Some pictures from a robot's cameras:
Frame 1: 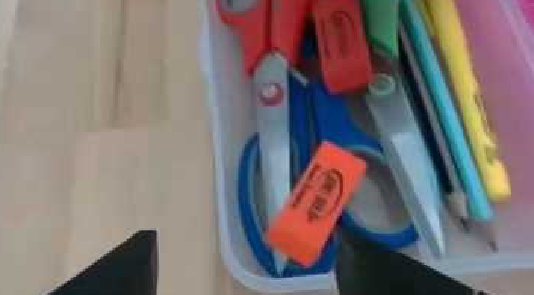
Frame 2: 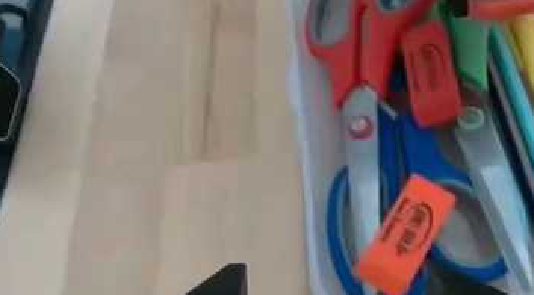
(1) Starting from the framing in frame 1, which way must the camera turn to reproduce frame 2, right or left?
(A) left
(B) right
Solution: A
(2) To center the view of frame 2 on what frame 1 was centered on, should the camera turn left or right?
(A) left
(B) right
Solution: B
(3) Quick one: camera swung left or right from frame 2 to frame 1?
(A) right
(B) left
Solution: A
